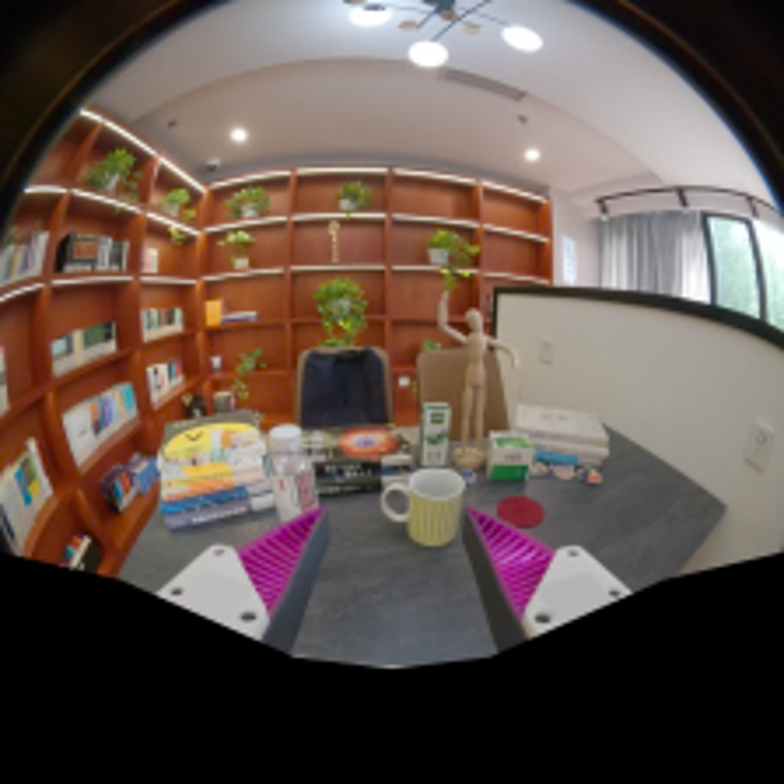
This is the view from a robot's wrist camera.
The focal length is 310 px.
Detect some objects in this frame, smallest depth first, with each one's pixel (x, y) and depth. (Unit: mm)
- clear plastic bottle: [292, 477]; 336 mm
- yellow striped mug: [439, 495]; 449 mm
- red round coaster: [523, 512]; 465 mm
- green white box: [509, 456]; 553 mm
- green white box: [435, 418]; 603 mm
- wooden mannequin figure: [474, 400]; 617 mm
- black office chair: [337, 386]; 1195 mm
- green potted plant: [250, 201]; 1928 mm
- green potted plant: [239, 243]; 2073 mm
- green potted plant: [351, 197]; 2082 mm
- green potted plant: [446, 250]; 2239 mm
- wooden bookshelf: [222, 271]; 2268 mm
- green potted plant: [341, 302]; 2280 mm
- green potted plant: [250, 362]; 2452 mm

